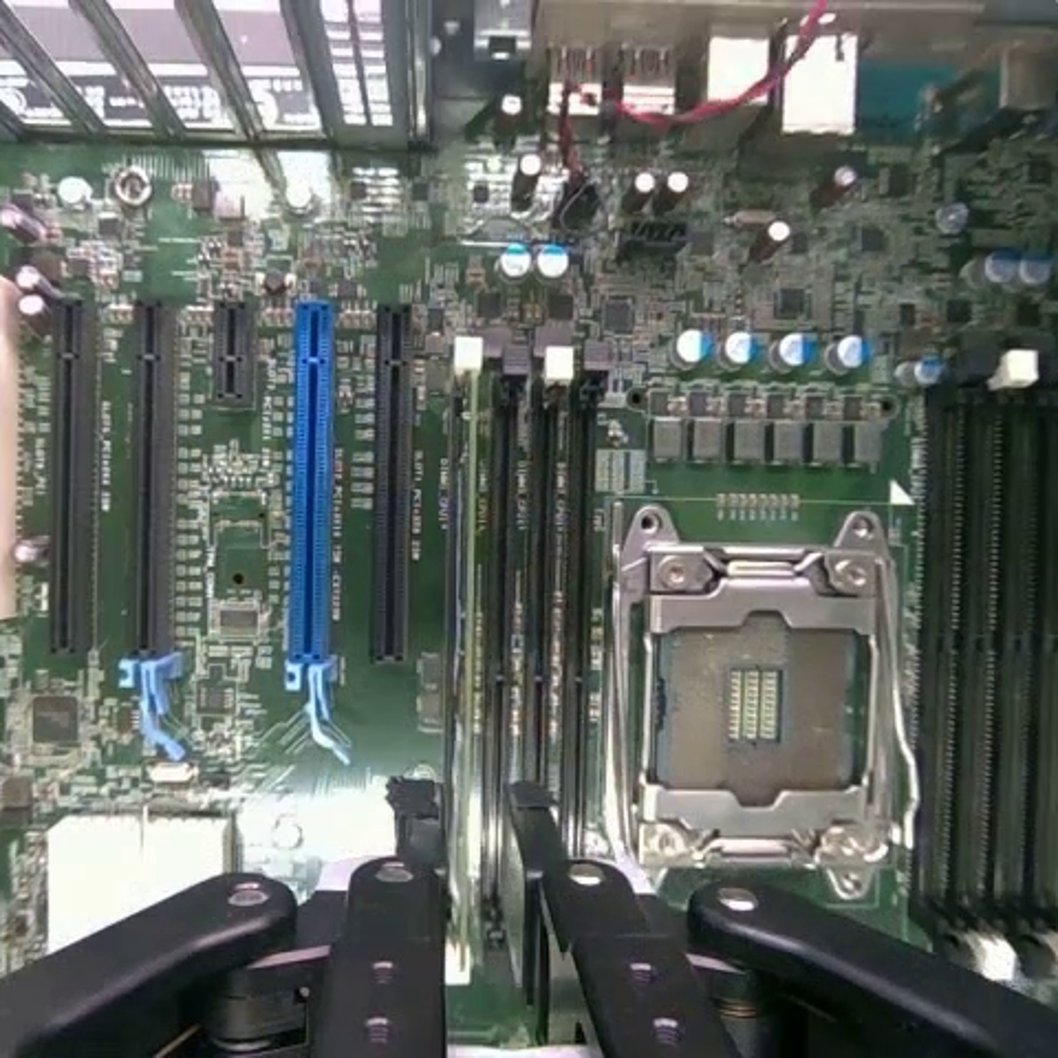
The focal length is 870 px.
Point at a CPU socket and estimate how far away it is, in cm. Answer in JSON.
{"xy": [774, 761], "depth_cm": 22.6}
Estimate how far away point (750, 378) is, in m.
0.23
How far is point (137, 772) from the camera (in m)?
0.23
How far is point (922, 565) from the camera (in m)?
0.23
